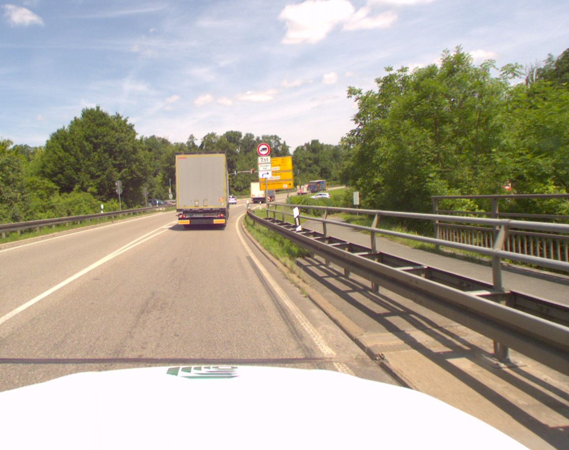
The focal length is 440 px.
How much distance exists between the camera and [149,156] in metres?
48.6

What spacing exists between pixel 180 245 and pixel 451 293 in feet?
37.9

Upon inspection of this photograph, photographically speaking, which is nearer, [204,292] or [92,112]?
[204,292]

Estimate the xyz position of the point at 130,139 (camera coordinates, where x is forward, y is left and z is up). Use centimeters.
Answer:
(4438, 1666, 905)

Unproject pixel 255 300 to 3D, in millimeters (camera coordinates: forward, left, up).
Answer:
(6788, 496, -1128)

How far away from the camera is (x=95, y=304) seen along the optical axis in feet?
20.4

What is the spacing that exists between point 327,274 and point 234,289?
6.20 feet

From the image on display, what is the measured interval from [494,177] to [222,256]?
767 centimetres

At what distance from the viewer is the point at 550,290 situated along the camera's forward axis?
6.52 m

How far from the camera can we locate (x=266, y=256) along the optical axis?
1192 centimetres

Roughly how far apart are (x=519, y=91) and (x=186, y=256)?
10.5m

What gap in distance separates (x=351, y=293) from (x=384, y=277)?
1275 millimetres

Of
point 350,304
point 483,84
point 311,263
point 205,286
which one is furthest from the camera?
point 483,84

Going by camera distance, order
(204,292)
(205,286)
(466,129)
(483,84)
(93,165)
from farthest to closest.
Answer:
(93,165), (466,129), (483,84), (205,286), (204,292)

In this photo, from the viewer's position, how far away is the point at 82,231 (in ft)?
70.2

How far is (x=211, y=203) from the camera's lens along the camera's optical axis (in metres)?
21.4

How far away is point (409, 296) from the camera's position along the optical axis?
498 cm

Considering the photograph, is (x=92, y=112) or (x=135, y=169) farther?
(x=135, y=169)

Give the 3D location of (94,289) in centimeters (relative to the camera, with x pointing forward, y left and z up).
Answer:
(721, 333, -112)

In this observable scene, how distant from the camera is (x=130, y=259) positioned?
11.1 metres

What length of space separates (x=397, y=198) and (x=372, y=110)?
504 centimetres

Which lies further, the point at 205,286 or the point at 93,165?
the point at 93,165

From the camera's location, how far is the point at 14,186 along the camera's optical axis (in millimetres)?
21397
